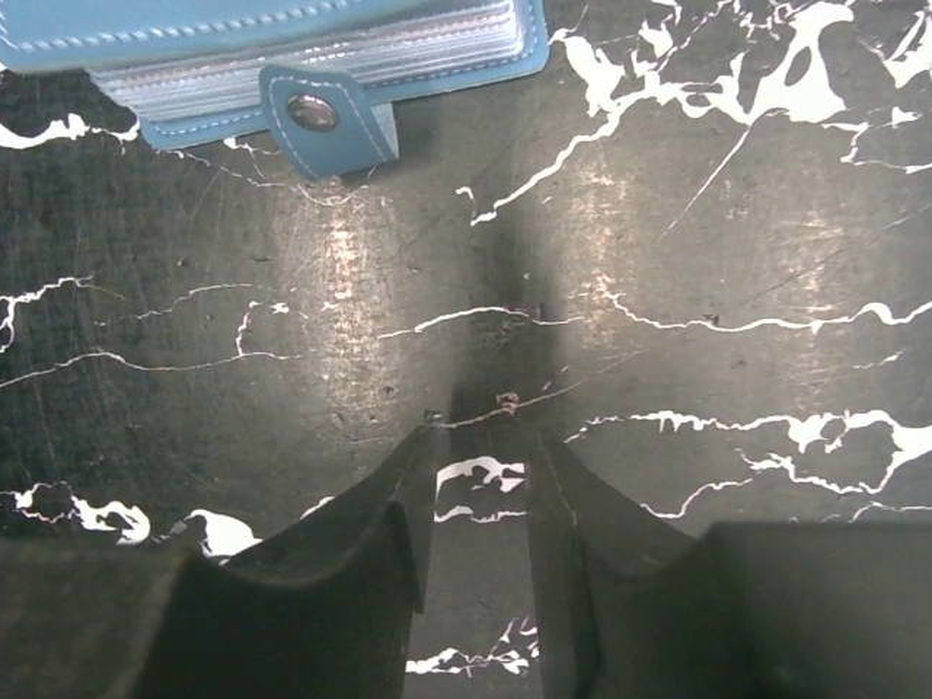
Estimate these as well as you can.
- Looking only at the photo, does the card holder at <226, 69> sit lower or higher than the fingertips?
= higher
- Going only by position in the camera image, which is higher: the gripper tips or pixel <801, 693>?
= the gripper tips
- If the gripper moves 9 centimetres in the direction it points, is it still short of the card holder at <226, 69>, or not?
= nope
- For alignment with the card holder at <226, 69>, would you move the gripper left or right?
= left
